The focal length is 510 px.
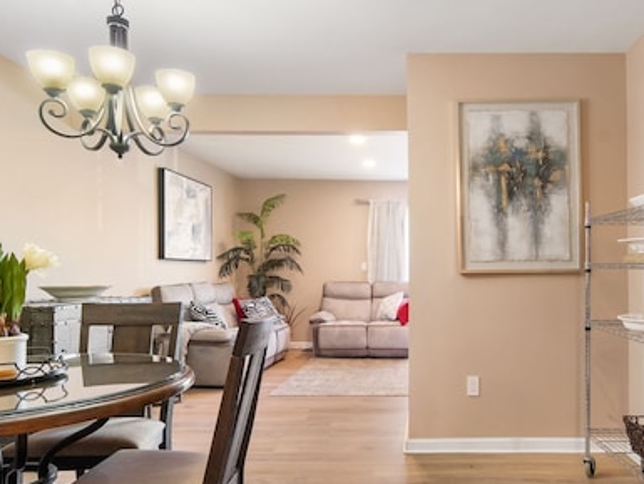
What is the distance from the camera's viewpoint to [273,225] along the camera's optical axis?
7726 mm

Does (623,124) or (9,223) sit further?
(9,223)

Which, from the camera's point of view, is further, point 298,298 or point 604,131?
point 298,298

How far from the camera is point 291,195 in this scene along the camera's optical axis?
7.70 metres

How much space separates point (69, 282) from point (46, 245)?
1.12ft

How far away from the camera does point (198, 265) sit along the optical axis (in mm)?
6396

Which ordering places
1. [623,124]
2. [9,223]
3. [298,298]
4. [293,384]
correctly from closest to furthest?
1. [623,124]
2. [9,223]
3. [293,384]
4. [298,298]

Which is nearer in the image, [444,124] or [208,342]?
[444,124]

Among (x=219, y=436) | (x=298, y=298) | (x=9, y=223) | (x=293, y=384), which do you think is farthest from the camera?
(x=298, y=298)

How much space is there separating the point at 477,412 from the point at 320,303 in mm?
4739

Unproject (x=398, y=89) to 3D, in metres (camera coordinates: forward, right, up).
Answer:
(3.66, 0.57, 1.10)

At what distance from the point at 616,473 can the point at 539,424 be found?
1.58 feet

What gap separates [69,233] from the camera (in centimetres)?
403

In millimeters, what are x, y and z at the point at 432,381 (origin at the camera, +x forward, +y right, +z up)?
(2938, 667, -831)

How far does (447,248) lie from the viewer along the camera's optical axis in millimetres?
2955

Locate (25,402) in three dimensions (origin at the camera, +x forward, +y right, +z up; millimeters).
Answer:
(1413, -734, -411)

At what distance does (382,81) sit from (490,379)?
2.11 meters

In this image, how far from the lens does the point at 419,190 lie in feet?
9.83

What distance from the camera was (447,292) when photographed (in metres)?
2.95

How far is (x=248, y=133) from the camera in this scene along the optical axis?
4.02 metres

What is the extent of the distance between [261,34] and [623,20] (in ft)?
6.35

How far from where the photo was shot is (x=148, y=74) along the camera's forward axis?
367cm

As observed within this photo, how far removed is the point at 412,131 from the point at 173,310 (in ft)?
5.42
